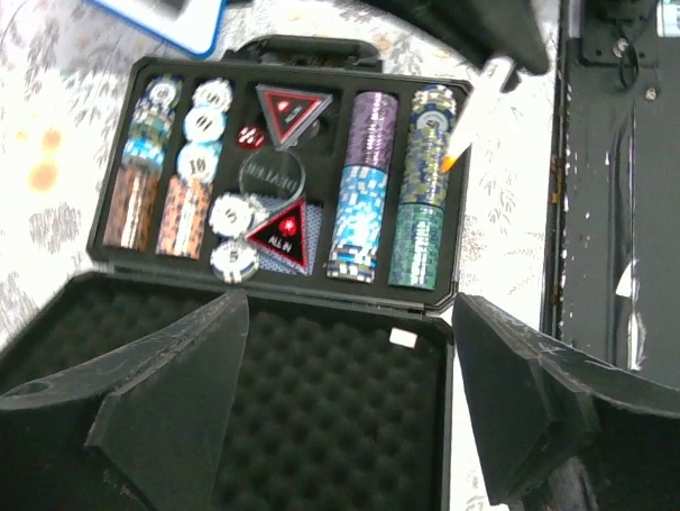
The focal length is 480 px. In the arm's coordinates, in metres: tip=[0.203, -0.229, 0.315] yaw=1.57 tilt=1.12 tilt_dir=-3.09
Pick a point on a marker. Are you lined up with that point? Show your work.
Marker: at (499, 66)
Where the gripper would land if lowered straight down: (381, 343)
Offset right in the image ≈ 0.061 m
Offset up in the image ≈ 0.109 m
Image right, in the arm's axes = (cos(yaw), sin(yaw)) = (cos(1.57), sin(1.57)) = (0.001, 1.000)
Image up, in the arm's axes = (-sin(yaw), cos(yaw)) = (-1.000, 0.001)
Move = offset right × image right + offset up × image up = 0.061 × (0.001, 1.000) + 0.109 × (-1.000, 0.001) = (-0.109, 0.061) m
New position = tip + move = (0.203, -0.229) + (-0.109, 0.061) = (0.094, -0.168) m
Distance to move = √((-0.109)² + 0.061²) = 0.125 m
Lined up (within 0.02 m)? 0.125 ≥ 0.02, so no
